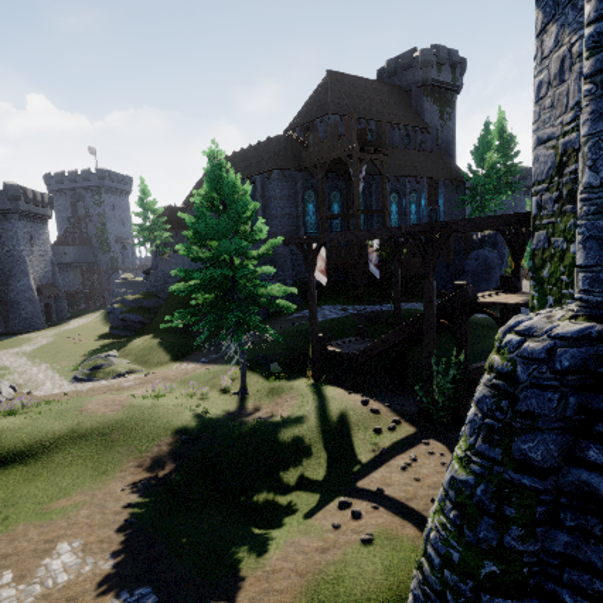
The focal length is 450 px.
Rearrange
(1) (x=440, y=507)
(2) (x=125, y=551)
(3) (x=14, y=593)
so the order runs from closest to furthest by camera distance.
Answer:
(1) (x=440, y=507) → (3) (x=14, y=593) → (2) (x=125, y=551)

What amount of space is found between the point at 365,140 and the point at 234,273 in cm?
2144

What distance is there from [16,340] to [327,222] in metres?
34.6

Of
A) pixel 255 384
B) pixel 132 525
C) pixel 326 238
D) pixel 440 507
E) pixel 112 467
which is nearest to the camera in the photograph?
pixel 440 507

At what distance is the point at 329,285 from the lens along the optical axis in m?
40.0

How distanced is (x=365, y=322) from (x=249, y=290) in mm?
14056

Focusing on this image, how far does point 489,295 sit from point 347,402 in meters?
6.53

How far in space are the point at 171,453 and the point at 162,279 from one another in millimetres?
33913

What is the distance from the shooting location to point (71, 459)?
51.8 feet

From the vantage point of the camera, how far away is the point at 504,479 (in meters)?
5.63

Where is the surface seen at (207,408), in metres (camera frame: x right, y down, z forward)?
(-3.84, 4.34, 17.79)

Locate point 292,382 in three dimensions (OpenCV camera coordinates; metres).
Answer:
(-0.50, 3.82, 20.84)

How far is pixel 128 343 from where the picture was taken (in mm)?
36532

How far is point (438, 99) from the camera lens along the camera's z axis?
5518 cm

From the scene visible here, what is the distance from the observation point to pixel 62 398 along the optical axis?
24.0 metres

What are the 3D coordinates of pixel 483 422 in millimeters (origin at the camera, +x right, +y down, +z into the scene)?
(2352, 1601, 6028)

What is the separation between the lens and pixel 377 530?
10040 millimetres

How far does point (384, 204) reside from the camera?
35465mm

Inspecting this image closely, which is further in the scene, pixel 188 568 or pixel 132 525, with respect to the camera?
pixel 132 525

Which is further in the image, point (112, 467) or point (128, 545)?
point (112, 467)

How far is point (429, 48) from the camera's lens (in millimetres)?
52367

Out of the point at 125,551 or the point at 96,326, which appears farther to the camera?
the point at 96,326

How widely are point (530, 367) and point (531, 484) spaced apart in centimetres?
139
